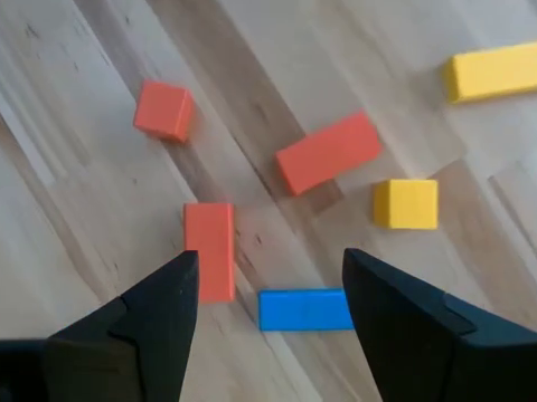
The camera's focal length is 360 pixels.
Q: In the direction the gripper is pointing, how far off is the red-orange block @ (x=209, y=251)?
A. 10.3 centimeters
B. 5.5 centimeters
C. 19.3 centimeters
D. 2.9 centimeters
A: A
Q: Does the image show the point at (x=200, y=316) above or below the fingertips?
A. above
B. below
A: B
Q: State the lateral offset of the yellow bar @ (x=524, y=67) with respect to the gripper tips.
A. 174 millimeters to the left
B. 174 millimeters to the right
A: B
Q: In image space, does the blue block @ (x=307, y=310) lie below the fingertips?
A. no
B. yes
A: B
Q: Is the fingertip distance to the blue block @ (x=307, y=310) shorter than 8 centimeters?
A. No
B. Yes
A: A
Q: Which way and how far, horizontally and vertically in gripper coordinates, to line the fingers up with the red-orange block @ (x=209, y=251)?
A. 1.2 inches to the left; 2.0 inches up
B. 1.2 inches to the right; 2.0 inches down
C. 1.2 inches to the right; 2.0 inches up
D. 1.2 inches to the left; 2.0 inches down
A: D
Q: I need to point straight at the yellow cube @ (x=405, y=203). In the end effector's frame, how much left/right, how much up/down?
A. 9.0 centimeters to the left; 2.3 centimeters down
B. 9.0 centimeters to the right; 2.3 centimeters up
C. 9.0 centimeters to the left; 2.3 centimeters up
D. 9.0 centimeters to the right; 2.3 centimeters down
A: D
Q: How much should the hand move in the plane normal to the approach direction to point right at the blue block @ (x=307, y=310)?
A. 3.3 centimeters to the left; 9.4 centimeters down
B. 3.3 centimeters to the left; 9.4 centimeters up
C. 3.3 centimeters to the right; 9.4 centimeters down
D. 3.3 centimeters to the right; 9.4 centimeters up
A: C
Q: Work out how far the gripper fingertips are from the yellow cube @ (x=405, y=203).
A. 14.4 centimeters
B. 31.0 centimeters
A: A
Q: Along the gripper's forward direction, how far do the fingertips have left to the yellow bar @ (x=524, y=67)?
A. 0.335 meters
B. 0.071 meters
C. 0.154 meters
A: C
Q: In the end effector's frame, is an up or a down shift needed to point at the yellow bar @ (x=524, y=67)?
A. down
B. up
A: B
